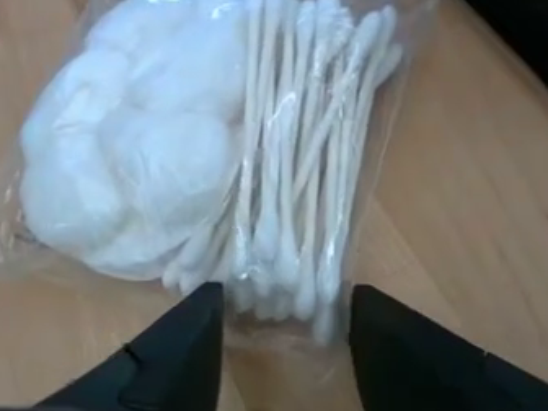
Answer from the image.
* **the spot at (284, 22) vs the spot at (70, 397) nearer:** the spot at (70, 397)
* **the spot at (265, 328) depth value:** 11.0 cm
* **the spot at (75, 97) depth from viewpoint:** 11.4 cm
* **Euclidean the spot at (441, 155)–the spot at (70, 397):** 9.2 cm
